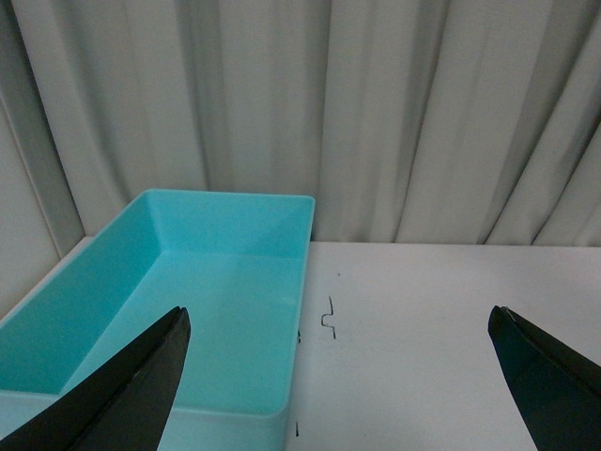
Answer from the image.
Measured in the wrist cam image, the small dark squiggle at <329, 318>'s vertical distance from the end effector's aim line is 0.248m down.
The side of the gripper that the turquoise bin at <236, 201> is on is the left.
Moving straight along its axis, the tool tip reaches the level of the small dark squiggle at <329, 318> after 0.260m.
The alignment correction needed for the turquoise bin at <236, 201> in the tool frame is 0.095m left and 0.150m down.
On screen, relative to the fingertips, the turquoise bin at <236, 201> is higher.
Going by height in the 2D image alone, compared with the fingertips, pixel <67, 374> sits lower.
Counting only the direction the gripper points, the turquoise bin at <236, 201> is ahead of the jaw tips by 0.382m.
